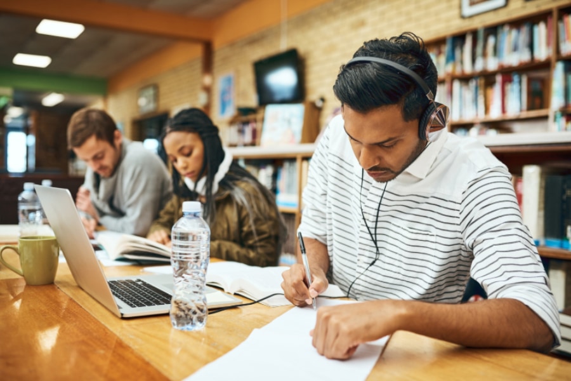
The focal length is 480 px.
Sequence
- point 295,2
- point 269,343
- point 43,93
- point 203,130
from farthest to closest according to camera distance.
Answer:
point 43,93 > point 295,2 > point 203,130 > point 269,343

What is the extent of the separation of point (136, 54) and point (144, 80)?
52 cm

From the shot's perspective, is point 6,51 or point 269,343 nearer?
point 269,343

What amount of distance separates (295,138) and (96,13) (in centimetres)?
331

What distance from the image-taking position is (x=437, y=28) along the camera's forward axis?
4.04 metres

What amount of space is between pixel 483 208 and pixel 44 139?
13135mm

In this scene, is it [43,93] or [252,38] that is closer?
[252,38]

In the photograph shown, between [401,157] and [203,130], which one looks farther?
[203,130]

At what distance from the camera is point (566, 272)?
2.15 metres

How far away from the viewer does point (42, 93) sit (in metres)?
12.0

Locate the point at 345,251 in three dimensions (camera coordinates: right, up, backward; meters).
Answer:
(0.17, -0.17, -1.37)

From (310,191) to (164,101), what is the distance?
7414mm

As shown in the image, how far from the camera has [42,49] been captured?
8617mm

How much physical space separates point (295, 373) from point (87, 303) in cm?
54

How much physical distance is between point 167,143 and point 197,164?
161mm

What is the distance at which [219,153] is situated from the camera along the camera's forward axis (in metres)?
2.10

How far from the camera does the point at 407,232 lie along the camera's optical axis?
47.8 inches

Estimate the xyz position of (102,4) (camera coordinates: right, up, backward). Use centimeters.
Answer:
(-235, 239, -621)

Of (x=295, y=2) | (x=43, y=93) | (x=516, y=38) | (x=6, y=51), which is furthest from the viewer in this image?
(x=43, y=93)

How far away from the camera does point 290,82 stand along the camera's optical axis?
5395 mm

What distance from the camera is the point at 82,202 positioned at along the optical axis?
2564 millimetres

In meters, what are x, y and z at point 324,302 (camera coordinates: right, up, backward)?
(0.09, -0.25, -1.07)

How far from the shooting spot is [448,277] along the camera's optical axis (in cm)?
120
